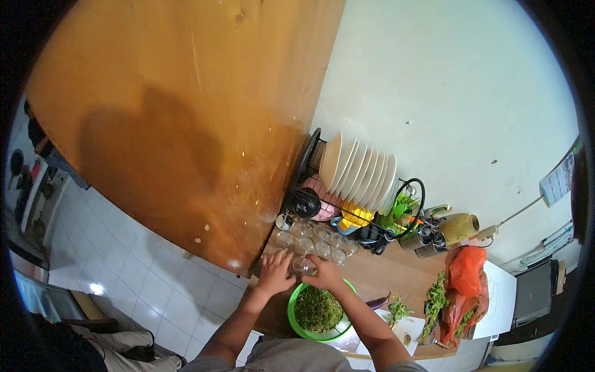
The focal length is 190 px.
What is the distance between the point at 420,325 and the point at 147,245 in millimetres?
2171

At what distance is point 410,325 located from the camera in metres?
0.637

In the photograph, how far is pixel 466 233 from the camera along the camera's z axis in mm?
620

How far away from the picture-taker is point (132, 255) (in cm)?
118.6

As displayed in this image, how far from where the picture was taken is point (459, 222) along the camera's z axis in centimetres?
65.5

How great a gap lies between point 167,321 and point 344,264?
1430mm

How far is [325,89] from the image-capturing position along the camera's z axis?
20.57 inches

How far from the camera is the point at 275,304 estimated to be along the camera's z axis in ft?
2.932

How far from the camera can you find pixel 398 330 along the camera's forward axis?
629 millimetres

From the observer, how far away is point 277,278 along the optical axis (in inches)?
20.65

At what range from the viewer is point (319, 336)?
58.1cm

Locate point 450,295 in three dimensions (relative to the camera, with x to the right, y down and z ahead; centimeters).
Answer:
(84.1, 54.0, 66.1)

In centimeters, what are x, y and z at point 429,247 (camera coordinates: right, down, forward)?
(65.0, 25.4, 72.8)

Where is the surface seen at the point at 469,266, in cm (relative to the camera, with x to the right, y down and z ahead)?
(99.8, 41.2, 68.6)
